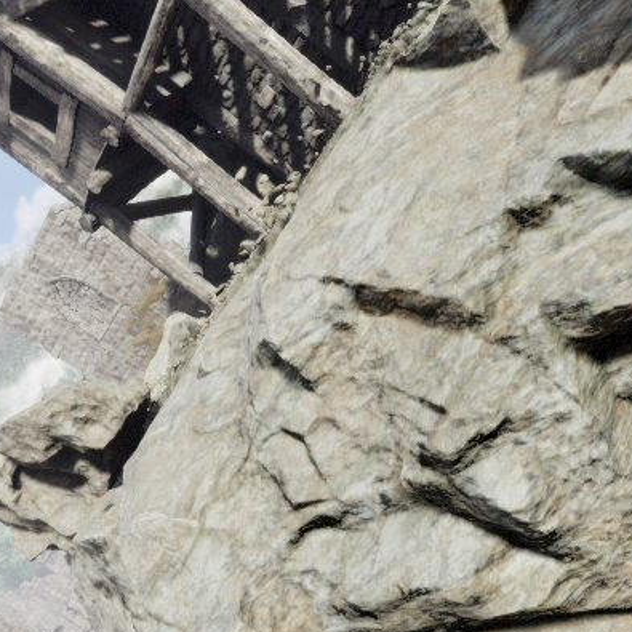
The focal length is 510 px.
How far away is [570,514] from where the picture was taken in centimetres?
338

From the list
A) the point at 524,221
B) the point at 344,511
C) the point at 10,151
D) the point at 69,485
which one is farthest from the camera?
the point at 10,151

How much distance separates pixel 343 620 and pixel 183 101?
9394 millimetres

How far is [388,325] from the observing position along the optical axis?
13.9ft

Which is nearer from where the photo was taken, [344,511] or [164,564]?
[344,511]

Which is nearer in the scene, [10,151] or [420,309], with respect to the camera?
[420,309]

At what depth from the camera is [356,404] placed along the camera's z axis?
14.3 feet

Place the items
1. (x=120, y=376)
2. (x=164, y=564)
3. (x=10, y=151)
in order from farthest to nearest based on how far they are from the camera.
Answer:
1. (x=120, y=376)
2. (x=10, y=151)
3. (x=164, y=564)

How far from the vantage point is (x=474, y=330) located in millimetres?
3666

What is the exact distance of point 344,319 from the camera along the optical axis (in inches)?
178

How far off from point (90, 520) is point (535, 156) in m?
6.74

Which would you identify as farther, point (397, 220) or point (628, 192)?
point (397, 220)

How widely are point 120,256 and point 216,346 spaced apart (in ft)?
55.4

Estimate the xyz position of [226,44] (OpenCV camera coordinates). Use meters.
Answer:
(-1.67, -4.98, 9.30)

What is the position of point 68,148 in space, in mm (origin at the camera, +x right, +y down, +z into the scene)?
(-4542, -3064, 8988)

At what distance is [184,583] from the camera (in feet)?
15.9

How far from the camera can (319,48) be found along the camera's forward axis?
8.89 metres

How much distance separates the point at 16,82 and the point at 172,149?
3312 millimetres

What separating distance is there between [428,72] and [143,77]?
15.3 ft

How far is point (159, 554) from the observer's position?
5.06 meters

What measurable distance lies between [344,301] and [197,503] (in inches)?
101

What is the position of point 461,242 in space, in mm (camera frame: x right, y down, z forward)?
(1029, -528, 3797)

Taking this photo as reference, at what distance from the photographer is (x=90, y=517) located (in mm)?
6841
